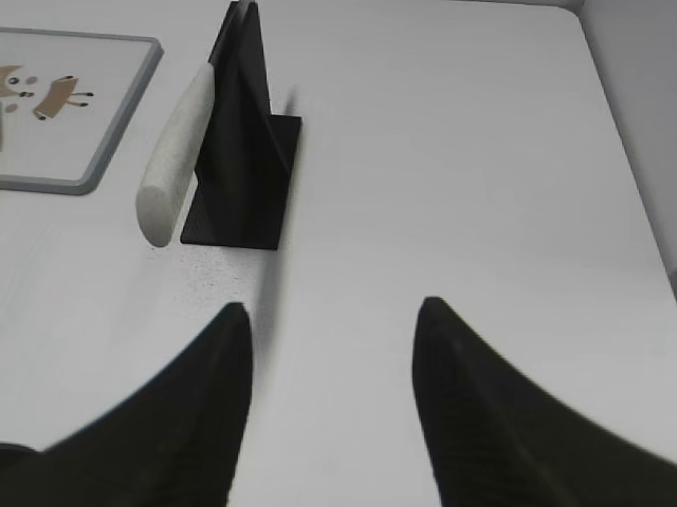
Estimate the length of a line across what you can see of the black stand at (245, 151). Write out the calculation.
Physical size ~ 16.6 cm
Edge pixels: (230, 245), (262, 47)
Size in the image = sqrt((262 - 230)**2 + (245 - 47)**2) = 201 px
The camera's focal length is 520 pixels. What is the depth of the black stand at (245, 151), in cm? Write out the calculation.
Depth = focal length * physical size / size in the image = 520 * 16.6 / 201 = 42.9 cm
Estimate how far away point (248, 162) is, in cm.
41.2
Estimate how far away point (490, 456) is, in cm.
7.1
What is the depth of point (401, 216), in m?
0.433
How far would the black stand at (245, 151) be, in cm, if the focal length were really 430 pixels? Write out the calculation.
Depth = focal length * physical size / size in the image = 430 * 16.6 / 201 = 35.5 cm
